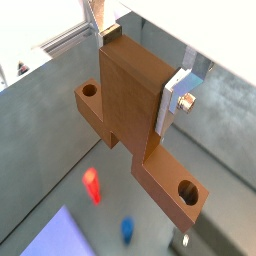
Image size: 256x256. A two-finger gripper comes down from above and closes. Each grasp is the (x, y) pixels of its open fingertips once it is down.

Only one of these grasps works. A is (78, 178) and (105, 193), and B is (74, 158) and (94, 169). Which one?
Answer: A

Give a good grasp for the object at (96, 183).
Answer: [[82, 190], [102, 178]]

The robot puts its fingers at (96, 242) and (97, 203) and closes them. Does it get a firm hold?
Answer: No

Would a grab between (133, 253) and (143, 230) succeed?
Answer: No

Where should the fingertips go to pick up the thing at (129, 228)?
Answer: [[116, 231], [138, 231]]

